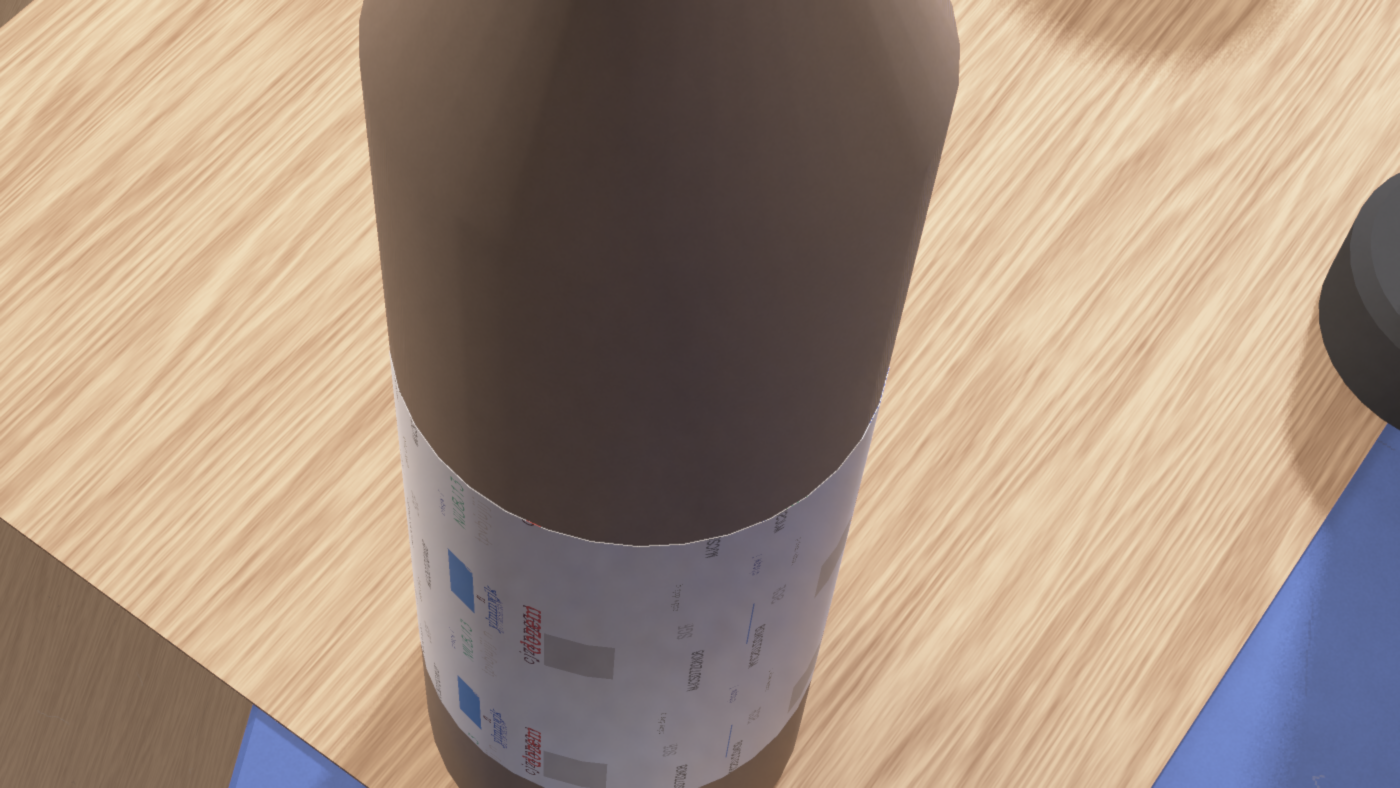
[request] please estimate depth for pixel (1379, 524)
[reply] 22.3 inches
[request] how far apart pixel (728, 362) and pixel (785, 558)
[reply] 3.0 inches
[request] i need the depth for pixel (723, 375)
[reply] 13.0 inches
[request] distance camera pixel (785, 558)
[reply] 15.6 inches
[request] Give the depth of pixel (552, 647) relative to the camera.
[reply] 16.2 inches
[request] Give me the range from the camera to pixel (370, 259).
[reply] 23.1 inches
